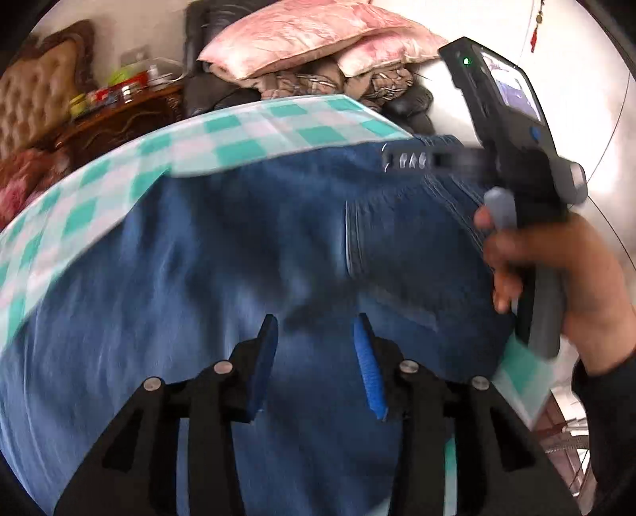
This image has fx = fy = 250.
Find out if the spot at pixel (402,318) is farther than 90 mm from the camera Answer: Yes.
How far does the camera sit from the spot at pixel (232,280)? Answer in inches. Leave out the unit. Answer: 5.9
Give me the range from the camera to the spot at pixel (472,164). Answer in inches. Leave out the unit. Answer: 4.3
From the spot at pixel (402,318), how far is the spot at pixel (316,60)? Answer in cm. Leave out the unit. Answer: 79.4
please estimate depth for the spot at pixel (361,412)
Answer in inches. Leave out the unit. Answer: 4.3
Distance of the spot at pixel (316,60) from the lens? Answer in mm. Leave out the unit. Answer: 574
